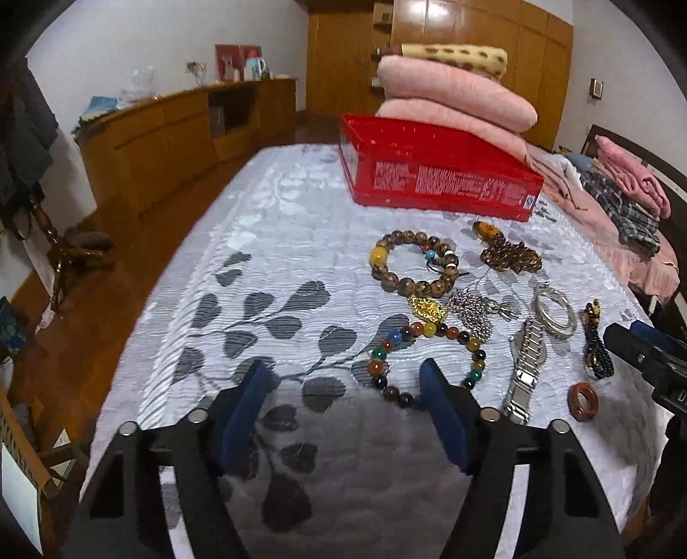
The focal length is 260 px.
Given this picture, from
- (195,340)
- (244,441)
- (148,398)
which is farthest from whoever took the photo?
(195,340)

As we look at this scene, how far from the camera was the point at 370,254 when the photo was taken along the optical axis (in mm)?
199

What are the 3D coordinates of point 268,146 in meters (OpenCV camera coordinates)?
(-0.633, -1.222, 1.908)

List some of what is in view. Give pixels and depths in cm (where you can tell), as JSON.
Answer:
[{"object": "leaf-patterned cloth", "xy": [257, 240], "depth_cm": 20.8}, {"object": "brown ring", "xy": [582, 401]}, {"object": "open red box", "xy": [434, 171], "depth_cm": 23.6}, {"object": "multicolour bead bracelet", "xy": [430, 329]}, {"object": "wooden cabinet", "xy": [171, 142], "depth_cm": 111.2}, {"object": "amber necklace", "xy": [508, 254]}]

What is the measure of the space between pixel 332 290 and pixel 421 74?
0.993 meters

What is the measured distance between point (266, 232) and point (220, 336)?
108mm

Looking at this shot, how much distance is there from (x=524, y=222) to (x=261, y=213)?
32.5 cm

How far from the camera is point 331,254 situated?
200mm

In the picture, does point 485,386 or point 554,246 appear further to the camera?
point 554,246

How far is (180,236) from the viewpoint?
104.2cm

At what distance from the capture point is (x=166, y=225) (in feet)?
3.630

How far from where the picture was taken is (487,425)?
0.218 ft

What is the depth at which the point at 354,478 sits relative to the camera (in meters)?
0.094

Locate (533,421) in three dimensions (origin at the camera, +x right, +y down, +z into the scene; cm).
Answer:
(11.0, 7.4, 11.0)

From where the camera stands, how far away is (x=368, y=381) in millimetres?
129

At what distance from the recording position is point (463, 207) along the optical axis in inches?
10.52

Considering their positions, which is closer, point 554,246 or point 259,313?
point 259,313

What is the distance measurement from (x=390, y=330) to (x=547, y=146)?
3838 millimetres
